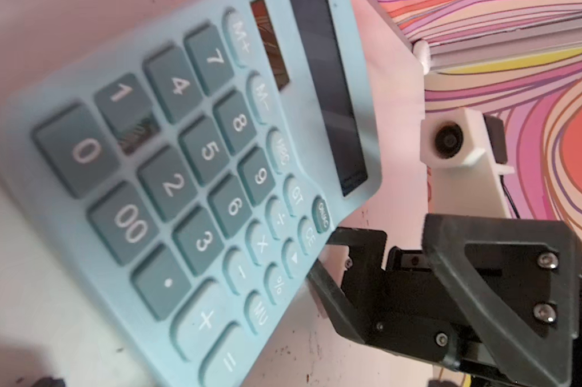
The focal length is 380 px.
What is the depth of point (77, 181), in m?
0.086
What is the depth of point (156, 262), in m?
0.104
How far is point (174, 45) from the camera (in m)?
0.105
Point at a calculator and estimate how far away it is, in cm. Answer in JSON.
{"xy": [184, 160], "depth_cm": 11.0}
